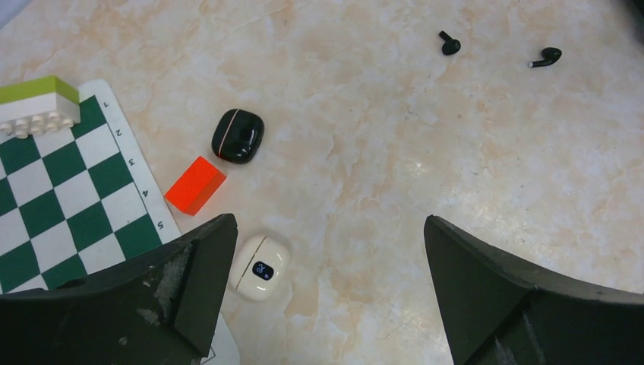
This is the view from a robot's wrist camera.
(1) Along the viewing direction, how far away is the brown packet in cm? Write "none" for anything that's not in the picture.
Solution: none
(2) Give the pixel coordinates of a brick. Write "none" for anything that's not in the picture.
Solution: (x=38, y=103)
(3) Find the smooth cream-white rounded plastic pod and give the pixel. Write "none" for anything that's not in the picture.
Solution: (x=260, y=266)
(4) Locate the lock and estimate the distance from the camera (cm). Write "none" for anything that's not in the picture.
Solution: none
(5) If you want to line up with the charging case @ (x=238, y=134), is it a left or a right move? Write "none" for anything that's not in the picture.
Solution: left
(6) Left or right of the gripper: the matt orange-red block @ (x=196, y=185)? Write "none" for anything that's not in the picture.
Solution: left
